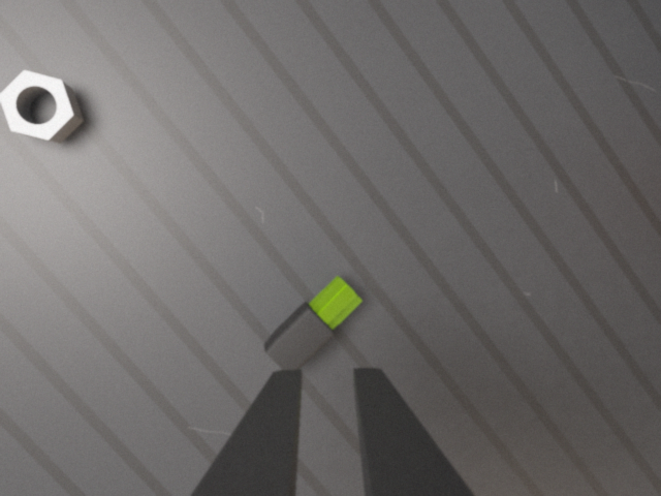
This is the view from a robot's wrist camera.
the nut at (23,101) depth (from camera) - 16 centimetres
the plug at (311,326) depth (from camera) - 17 centimetres
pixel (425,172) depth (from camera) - 19 centimetres
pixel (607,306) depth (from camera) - 20 centimetres
